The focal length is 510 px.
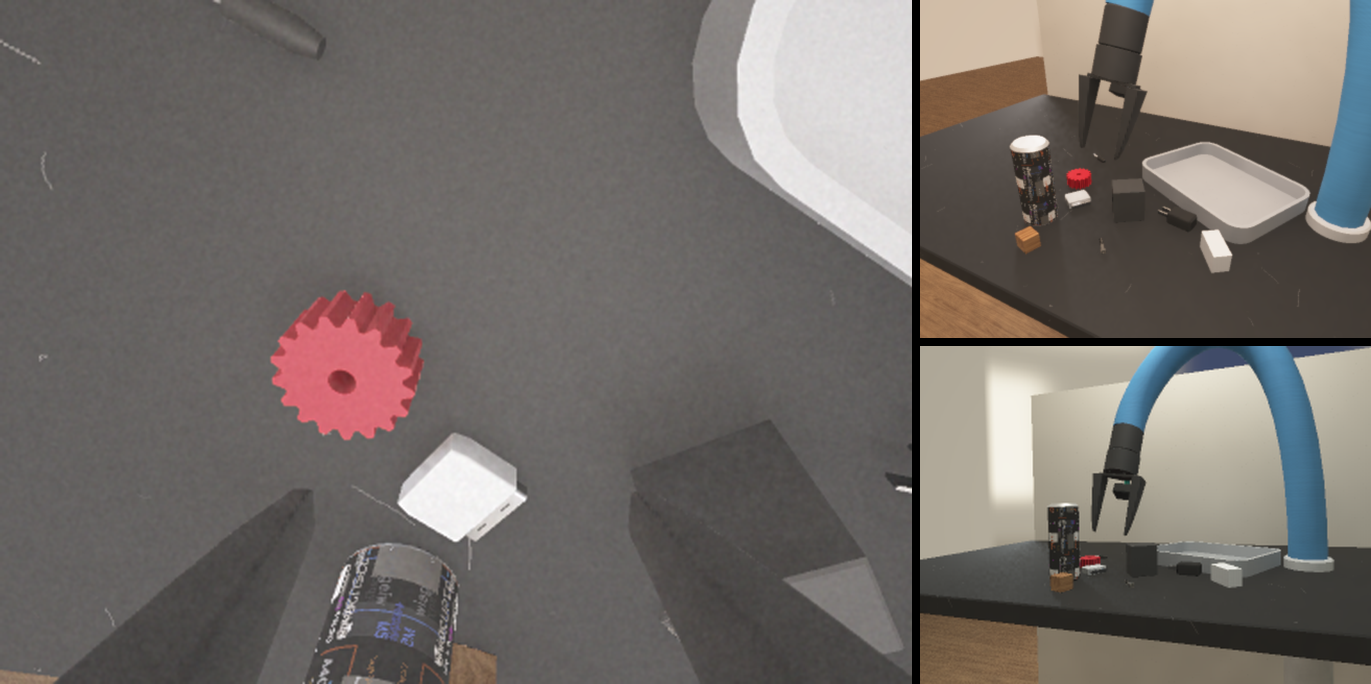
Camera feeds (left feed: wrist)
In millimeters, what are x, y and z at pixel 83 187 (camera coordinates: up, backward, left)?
(48, -159, 116)

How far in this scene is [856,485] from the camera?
18.3 centimetres

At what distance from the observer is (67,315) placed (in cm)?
18.4

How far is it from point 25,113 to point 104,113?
25 mm

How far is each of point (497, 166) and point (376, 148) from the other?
3.4 cm

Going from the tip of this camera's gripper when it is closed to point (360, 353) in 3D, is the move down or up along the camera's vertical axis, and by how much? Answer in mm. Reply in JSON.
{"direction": "up", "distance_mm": 32}

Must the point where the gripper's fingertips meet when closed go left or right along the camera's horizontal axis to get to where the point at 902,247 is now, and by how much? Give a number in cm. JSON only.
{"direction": "right", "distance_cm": 9.6}

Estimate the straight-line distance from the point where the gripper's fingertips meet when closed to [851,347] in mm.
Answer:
132

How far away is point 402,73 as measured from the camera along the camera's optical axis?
13.5 cm

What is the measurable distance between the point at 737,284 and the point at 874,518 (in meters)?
0.116

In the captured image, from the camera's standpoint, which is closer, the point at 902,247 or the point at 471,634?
the point at 902,247

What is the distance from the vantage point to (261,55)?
13.6 centimetres

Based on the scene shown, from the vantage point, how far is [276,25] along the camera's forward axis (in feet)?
0.409

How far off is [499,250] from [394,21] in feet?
0.215

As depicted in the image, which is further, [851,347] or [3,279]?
[3,279]

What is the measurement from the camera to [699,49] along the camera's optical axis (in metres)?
0.123

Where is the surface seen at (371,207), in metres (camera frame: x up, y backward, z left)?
(0.040, -0.153, 0.025)

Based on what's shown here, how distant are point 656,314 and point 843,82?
0.072m

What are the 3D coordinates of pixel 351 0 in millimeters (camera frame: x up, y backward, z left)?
(85, -128, 26)

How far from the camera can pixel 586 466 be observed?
192 mm

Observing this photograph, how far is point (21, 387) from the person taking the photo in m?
0.202

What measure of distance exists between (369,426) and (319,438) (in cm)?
4.1

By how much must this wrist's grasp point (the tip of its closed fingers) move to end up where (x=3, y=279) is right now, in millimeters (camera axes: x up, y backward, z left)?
(58, -69, 161)

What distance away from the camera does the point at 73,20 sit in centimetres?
13.7

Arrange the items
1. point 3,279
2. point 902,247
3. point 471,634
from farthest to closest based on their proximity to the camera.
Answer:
point 471,634 → point 3,279 → point 902,247

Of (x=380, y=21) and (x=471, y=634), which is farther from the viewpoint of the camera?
(x=471, y=634)

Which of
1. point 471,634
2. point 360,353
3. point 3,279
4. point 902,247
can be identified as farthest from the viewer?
point 471,634
